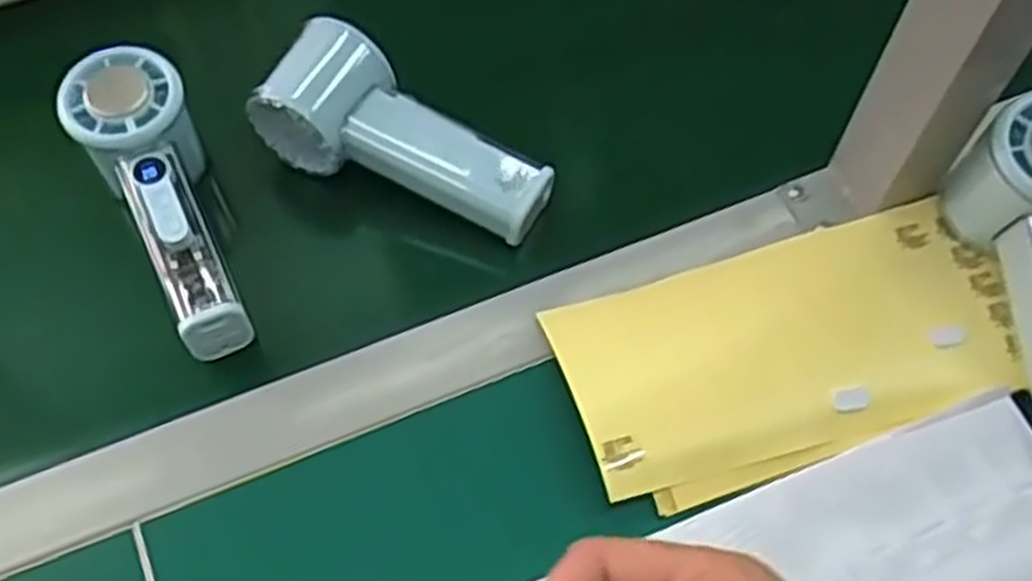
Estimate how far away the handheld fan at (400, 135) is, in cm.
46.1
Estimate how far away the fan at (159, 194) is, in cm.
45.4
